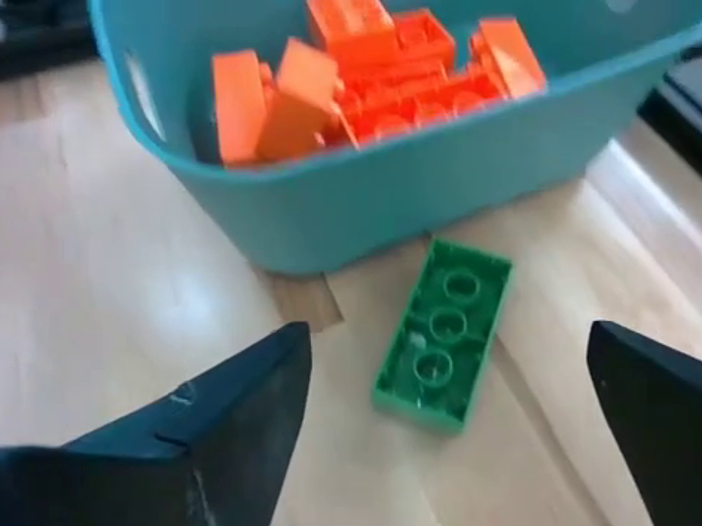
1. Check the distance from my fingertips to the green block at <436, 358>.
5.6 centimeters
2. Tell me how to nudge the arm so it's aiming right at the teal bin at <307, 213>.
left 4.4 centimeters, up 1.8 centimeters
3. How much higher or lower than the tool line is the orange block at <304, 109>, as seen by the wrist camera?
up 4.7 centimeters
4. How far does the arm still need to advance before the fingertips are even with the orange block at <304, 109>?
8.3 centimeters
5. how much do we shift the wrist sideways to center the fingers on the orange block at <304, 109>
left 5.0 centimeters
